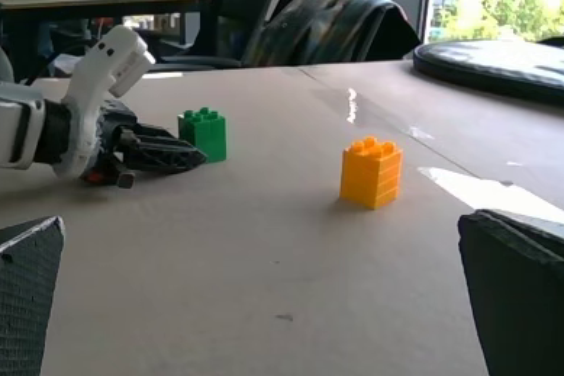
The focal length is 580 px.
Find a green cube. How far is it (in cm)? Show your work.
Position in the image: (202, 128)
Edges: (201, 109), (203, 151)
Size in the image = √((203 - 201)² + (151 - 109)²) = 42 px
Actual size ≈ 3.5 cm
Depth = focal length × actual size / size in the image = 580 × 3.5 / 42 = 48.3 cm
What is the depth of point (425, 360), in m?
0.257
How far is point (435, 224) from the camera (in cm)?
37.7
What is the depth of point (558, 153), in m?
0.490
